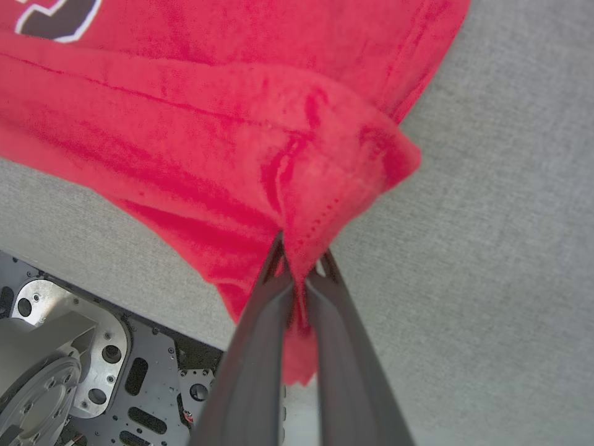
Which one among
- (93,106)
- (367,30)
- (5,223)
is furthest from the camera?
(5,223)

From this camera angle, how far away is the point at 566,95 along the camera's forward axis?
126 millimetres

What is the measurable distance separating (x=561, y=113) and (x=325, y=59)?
0.340 ft

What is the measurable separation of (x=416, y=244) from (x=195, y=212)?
10.5cm

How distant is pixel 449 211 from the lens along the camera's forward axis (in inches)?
5.43

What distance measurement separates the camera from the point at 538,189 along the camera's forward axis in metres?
0.13

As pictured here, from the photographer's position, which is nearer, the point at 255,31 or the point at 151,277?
the point at 255,31

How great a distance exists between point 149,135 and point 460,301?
0.17 meters

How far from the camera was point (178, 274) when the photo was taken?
6.52 inches

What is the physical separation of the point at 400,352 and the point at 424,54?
0.441ft

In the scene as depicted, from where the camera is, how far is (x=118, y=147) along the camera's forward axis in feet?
0.48

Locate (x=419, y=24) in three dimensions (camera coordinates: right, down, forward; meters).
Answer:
(0.049, -0.079, 0.119)

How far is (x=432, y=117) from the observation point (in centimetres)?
13.1

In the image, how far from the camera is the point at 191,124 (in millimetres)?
137

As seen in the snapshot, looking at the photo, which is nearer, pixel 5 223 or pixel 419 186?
pixel 419 186

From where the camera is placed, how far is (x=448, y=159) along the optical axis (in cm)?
13.4

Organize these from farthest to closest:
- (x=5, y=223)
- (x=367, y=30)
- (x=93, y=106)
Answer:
(x=5, y=223) > (x=93, y=106) > (x=367, y=30)

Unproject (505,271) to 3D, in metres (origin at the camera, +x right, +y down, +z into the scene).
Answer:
(0.097, 0.022, 0.140)

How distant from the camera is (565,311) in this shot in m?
0.14

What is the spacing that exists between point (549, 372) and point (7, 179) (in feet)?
1.00

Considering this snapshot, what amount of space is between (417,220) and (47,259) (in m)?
0.20

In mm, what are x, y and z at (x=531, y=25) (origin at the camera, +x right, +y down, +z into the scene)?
(98, -83, 122)
